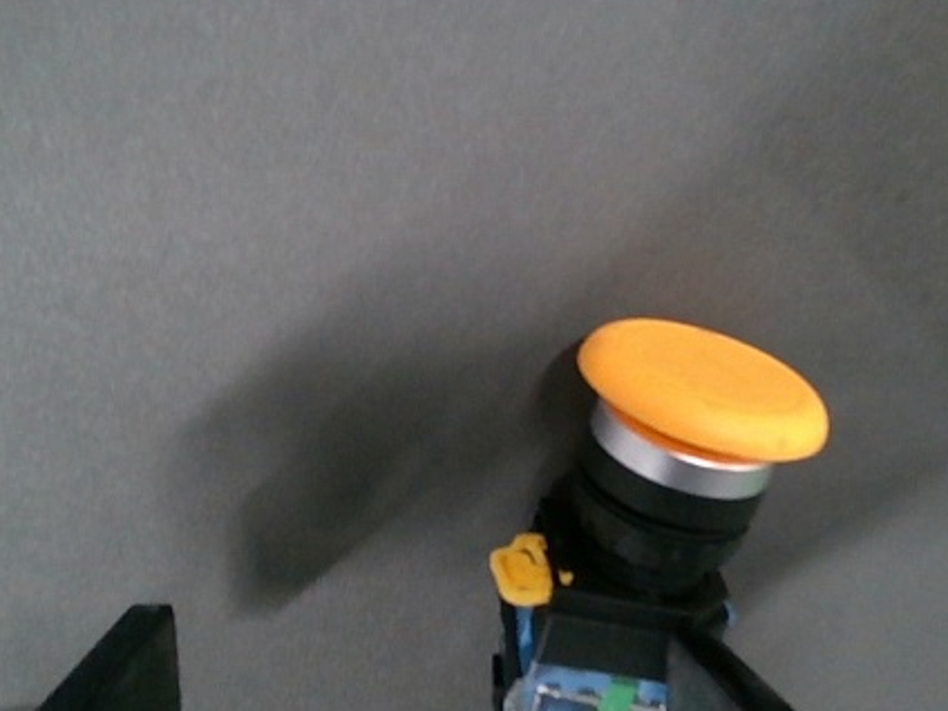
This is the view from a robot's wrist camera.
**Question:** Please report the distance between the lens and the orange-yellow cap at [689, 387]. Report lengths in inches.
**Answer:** About 5.1 inches.

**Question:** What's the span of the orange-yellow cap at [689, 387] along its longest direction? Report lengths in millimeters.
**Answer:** My estimate is 39 millimeters.

